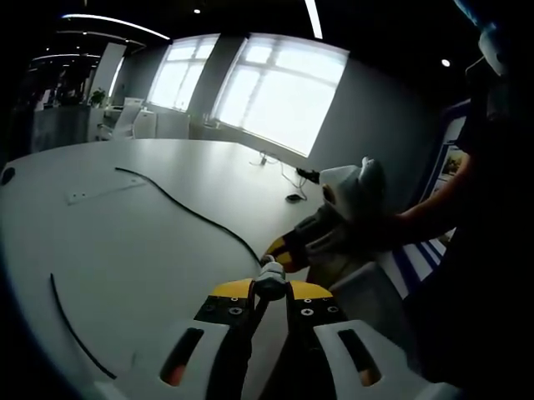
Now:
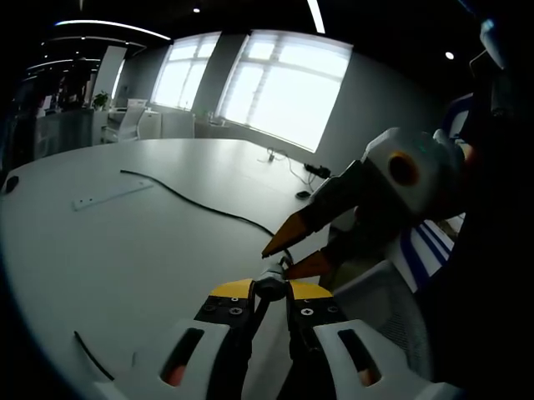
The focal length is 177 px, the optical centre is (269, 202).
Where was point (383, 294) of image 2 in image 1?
[369, 295]
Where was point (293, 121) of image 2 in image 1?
[287, 125]
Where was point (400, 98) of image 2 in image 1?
[395, 105]
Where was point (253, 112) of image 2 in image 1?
[247, 115]
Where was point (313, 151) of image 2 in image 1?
[306, 155]
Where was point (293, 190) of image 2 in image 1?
[283, 193]
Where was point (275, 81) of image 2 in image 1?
[271, 85]
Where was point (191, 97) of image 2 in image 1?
[187, 98]
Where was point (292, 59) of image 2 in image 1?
[288, 64]
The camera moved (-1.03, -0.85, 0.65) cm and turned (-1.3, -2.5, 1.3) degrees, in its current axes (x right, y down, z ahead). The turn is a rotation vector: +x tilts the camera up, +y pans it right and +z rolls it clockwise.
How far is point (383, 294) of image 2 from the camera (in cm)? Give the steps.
Match in image 1: (369, 295)
Lens distortion: too large to triangulate
Depth ~ 23.3 cm
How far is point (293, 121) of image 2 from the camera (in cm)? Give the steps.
Match in image 1: (287, 125)
Lens distortion: too large to triangulate
Depth ~ 229.0 cm
